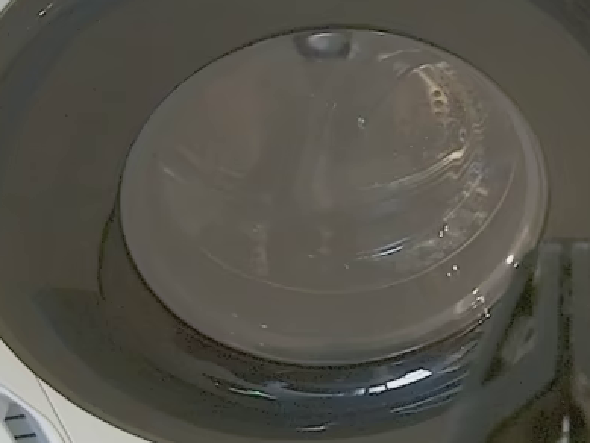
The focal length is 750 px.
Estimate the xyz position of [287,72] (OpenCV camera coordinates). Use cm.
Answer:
(-0.6, -10.2, 53.4)

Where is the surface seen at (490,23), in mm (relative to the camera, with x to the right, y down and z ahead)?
(120, -128, 470)

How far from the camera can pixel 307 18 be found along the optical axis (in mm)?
482

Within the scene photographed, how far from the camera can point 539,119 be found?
20.43 inches

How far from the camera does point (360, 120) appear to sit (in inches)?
22.02

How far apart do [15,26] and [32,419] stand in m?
0.350

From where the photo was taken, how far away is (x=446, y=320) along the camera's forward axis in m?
0.651

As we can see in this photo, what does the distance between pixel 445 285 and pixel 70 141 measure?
29.7cm

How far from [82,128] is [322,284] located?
216 millimetres

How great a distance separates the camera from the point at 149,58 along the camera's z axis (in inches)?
19.99

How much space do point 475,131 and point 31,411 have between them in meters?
0.414

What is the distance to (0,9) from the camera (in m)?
0.506

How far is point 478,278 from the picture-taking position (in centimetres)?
63.0

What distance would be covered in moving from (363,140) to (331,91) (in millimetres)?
47

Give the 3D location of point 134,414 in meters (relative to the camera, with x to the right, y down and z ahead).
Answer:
(-0.115, 0.145, 0.659)

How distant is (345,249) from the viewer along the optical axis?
2.061ft

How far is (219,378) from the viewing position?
66.1 cm
